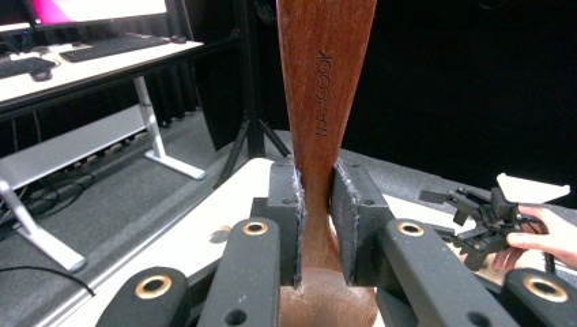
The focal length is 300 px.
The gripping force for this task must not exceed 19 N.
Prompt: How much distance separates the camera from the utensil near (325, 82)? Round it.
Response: 8 centimeters

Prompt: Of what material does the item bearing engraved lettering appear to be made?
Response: Wood

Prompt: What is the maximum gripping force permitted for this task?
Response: 19 N

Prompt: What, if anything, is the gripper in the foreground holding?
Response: A brown wooden utensil

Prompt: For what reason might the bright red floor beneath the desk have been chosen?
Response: The floor beneath the desk is grey, not bright red.

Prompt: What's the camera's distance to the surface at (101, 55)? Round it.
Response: 125 centimeters

